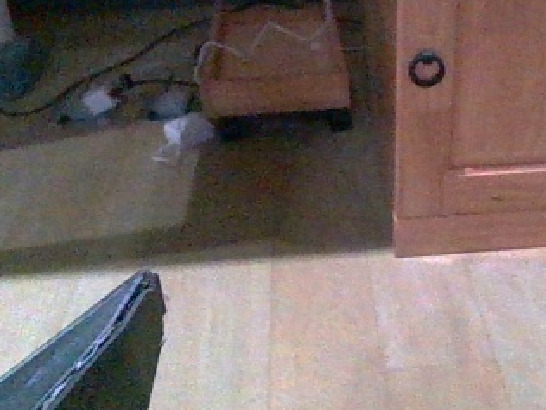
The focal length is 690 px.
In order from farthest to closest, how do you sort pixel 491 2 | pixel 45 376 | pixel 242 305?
pixel 242 305, pixel 491 2, pixel 45 376

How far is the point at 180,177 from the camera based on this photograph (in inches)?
44.93

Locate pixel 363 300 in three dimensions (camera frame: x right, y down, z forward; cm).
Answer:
(11.5, 11.9, 87.2)

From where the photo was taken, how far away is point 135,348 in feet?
0.312

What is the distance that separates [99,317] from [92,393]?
0.010m

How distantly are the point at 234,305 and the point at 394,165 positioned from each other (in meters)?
0.266

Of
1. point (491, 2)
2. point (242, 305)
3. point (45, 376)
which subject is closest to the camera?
point (45, 376)

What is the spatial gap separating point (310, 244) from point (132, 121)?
50.4 centimetres

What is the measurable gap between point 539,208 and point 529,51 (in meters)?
0.218

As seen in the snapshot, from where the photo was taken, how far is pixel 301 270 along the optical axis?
0.931m

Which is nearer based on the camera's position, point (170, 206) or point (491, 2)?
point (491, 2)

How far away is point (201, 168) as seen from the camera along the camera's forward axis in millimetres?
1159

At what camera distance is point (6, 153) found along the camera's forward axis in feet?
4.136

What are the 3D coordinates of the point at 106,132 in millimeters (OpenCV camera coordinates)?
(-295, -133, 1289)

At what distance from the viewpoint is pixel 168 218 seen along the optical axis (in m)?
1.054

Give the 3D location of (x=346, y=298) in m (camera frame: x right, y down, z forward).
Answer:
(0.094, 0.117, 0.878)

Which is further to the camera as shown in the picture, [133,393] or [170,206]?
[170,206]

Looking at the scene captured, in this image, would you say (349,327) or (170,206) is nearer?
(349,327)

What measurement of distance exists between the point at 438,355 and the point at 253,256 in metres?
0.296

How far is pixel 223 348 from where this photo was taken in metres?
0.834

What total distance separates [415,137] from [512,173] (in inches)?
5.29

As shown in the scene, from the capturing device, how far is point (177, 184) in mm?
1128

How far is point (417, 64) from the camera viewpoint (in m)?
0.762
